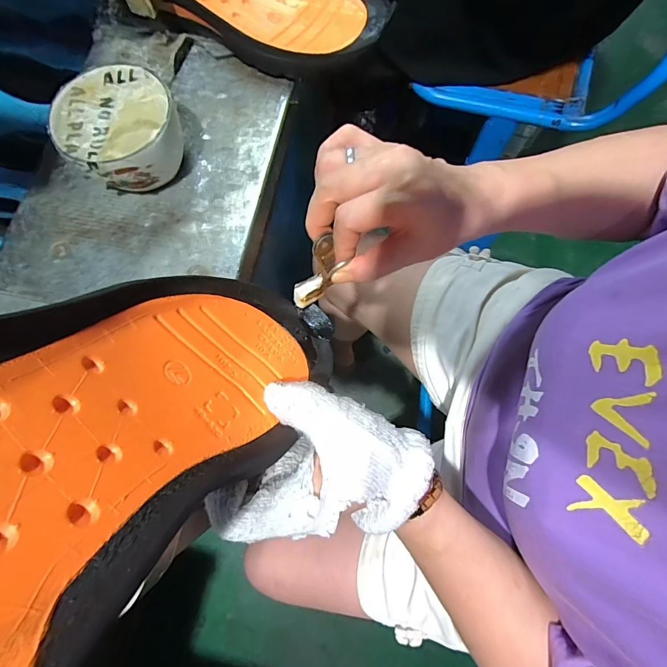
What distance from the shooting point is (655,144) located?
10.89 inches

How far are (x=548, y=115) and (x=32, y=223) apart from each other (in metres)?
0.678

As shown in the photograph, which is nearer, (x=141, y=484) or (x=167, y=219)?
(x=141, y=484)

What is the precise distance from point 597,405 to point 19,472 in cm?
27.4

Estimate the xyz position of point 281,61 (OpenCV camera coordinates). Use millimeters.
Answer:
(-54, -284, 382)

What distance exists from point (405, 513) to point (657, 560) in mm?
116

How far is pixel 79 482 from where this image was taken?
11.7cm

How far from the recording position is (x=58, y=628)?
3.52 inches

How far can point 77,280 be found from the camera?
1.147 feet

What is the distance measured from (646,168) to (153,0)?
0.462 m

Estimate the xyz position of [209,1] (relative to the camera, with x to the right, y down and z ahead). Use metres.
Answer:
(-0.133, -0.356, 0.391)

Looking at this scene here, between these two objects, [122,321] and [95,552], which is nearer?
[95,552]

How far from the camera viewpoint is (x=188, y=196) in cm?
36.7

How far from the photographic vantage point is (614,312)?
9.07 inches

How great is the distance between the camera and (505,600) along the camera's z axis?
0.235 meters

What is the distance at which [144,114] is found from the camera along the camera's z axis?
1.225 ft

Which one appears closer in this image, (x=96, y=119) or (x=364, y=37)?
(x=96, y=119)

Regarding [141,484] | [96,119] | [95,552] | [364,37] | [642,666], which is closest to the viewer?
[95,552]

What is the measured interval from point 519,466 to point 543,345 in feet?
0.300

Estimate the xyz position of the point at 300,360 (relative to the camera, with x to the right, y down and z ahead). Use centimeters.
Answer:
(-2.3, 1.9, 25.5)

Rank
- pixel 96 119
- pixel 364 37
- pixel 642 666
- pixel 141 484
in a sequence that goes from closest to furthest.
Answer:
pixel 141 484 → pixel 642 666 → pixel 96 119 → pixel 364 37

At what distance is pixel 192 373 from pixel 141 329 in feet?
0.106

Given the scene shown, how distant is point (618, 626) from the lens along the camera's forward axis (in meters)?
0.176
